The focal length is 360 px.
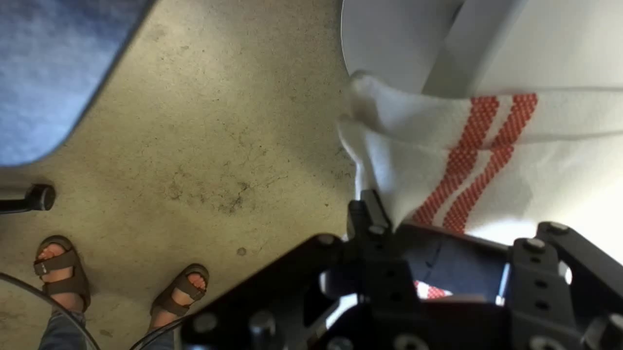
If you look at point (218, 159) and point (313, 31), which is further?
point (218, 159)

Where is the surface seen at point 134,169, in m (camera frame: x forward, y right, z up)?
(1.016, -0.501, 0.018)

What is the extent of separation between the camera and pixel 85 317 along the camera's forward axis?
128.1 cm

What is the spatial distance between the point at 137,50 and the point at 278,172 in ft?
1.592

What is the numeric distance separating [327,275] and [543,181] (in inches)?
3.90

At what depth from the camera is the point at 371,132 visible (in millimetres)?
149

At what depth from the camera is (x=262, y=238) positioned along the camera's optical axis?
1211mm

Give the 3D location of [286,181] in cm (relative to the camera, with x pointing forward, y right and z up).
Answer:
(110.9, -7.6, -1.8)

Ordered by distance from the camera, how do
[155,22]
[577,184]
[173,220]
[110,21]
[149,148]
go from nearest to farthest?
1. [110,21]
2. [577,184]
3. [155,22]
4. [149,148]
5. [173,220]

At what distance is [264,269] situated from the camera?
105 millimetres

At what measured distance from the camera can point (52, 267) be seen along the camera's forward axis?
1.070 m

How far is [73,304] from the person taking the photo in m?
1.112

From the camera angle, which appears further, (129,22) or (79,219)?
(79,219)

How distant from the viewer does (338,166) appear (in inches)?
43.70

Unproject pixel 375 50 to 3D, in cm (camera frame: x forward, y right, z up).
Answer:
(82.8, 14.9, 29.0)

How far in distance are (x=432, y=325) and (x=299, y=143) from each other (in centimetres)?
98.1

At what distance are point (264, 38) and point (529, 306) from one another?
0.887 m

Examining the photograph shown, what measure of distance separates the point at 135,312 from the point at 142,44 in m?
0.961

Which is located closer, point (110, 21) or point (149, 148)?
point (110, 21)

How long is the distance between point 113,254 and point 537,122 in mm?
1278

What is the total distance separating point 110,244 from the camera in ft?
3.719

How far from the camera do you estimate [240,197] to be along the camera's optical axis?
3.655ft

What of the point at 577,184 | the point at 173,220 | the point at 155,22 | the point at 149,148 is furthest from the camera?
the point at 173,220
